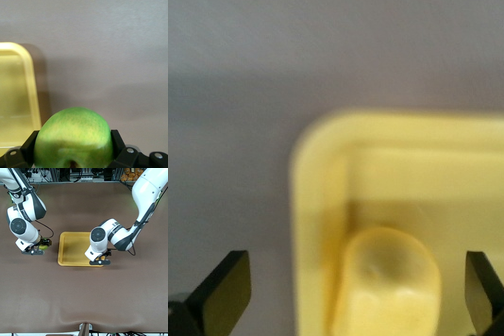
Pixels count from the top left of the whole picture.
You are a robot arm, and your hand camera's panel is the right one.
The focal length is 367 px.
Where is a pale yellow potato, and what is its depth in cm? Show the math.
Position in the image: (385, 293)
Edge pixels: (340, 289), (440, 304)
Apparent size = sqrt((440 - 340)^2 + (304 - 289)^2) = 101 px
True size: about 5.9 cm
Depth = focal length * true size / apparent size = 367 * 5.9 / 101 = 21.4 cm
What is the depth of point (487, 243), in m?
0.225
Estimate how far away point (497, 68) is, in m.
0.210
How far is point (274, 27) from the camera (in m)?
0.214
